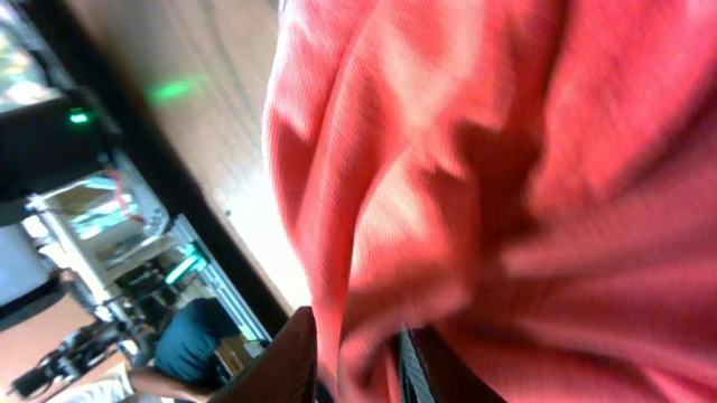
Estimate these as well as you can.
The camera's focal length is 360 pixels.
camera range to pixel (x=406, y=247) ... 9.8 cm
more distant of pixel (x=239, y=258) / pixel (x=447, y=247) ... Pixel (x=239, y=258)
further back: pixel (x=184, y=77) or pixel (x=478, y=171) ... Pixel (x=184, y=77)
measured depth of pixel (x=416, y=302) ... 9.7 cm
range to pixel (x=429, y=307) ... 9.7 cm
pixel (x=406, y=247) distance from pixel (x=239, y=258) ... 22.5 cm
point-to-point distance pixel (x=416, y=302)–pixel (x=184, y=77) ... 19.3 cm
